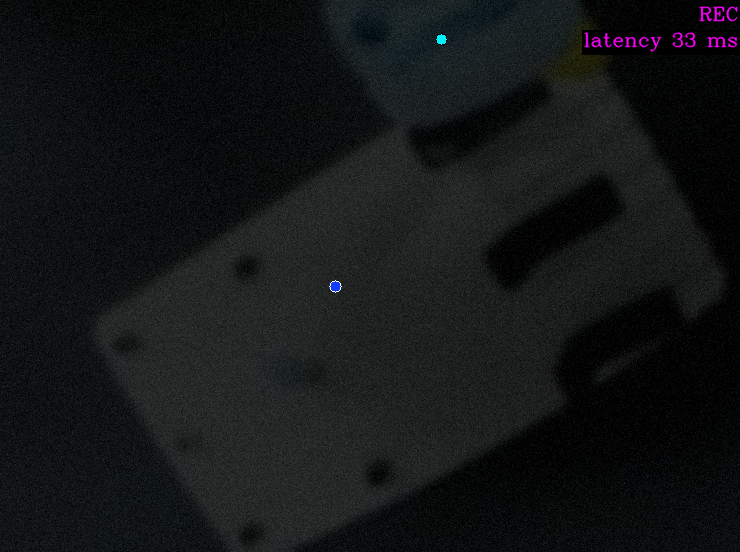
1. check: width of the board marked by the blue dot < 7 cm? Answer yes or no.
no
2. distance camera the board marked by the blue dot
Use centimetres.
approx. 29.0 cm
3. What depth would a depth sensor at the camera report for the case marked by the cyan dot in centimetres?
approx. 12.5 cm
